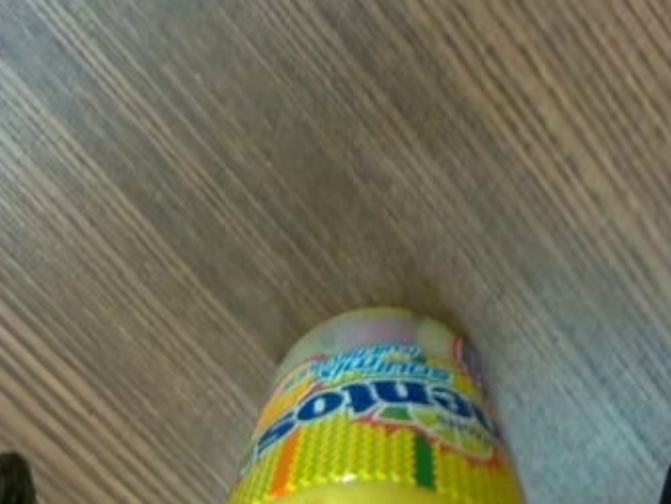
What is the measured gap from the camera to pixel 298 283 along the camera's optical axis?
0.543 ft

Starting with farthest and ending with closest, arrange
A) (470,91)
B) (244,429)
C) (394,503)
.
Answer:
(244,429) → (470,91) → (394,503)

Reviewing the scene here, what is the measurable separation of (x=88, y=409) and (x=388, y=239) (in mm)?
97

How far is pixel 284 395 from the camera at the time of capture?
138 millimetres

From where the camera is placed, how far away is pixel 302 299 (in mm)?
167

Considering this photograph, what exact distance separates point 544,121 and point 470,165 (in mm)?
19

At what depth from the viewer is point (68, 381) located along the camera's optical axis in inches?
7.09

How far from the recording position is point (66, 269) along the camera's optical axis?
0.558 ft

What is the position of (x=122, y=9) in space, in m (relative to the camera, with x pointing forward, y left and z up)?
(0.149, 0.049, 0.056)

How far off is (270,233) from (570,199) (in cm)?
7.3

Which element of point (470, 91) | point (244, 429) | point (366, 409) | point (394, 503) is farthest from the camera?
point (244, 429)

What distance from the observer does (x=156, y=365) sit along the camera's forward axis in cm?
17.6

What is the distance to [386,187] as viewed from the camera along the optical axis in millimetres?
156

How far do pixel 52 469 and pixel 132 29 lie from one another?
4.99 inches

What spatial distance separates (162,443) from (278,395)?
0.060m

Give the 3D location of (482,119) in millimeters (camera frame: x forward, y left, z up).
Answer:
(150, -34, 31)

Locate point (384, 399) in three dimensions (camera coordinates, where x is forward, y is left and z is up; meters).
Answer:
(0.119, -0.009, -0.027)

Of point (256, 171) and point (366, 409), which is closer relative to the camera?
point (366, 409)

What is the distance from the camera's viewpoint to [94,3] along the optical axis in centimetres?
15.0

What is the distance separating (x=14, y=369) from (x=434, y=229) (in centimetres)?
12.1

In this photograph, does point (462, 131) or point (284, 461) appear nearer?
point (284, 461)

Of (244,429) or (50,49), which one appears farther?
(244,429)

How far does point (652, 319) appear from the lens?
16.1 cm
